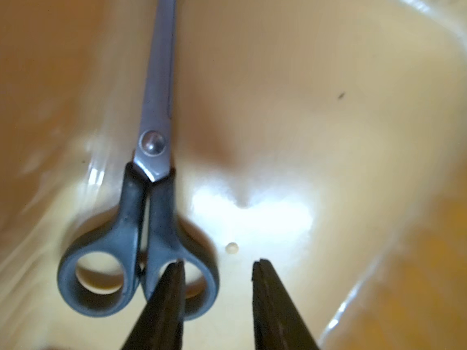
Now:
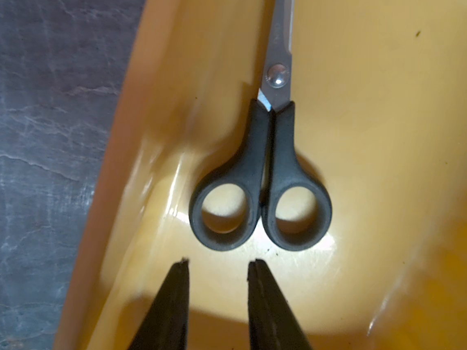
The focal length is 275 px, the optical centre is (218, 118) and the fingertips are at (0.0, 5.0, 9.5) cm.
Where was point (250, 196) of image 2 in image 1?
[124, 266]
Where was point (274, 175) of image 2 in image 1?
[151, 246]
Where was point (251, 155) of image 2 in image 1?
[124, 225]
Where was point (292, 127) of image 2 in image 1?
[174, 196]
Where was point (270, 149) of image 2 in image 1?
[146, 219]
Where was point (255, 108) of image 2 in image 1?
[129, 175]
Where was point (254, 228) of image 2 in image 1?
[131, 296]
